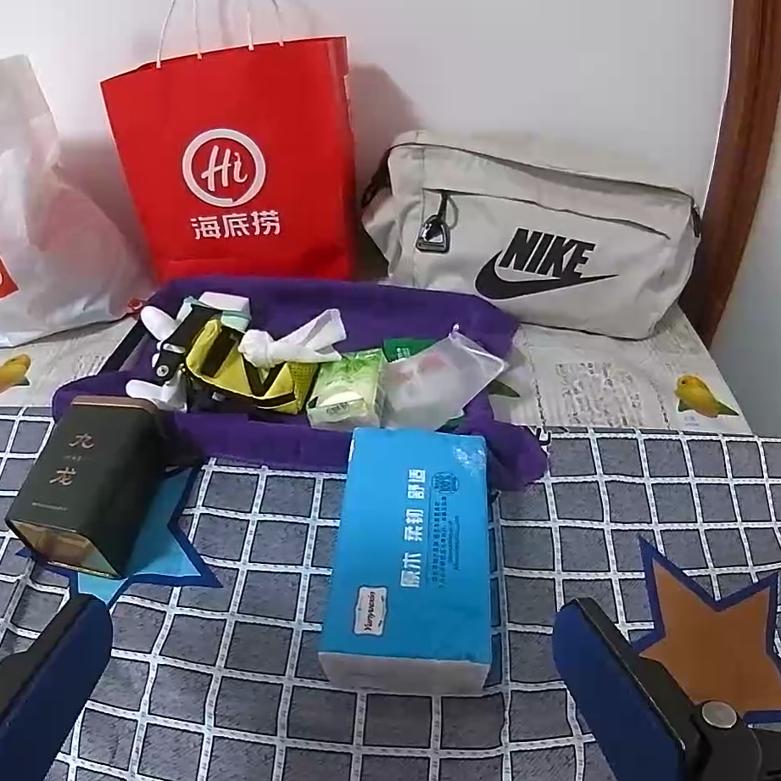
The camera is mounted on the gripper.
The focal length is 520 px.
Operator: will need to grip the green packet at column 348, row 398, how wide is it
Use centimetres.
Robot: Somewhere near 5.4 cm.
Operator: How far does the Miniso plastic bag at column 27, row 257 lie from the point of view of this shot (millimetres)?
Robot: It's about 441 mm away.
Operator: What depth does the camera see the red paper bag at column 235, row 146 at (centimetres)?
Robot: Approximately 43.4 cm.
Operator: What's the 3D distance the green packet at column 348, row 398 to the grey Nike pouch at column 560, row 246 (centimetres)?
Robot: 26.5 cm or so.
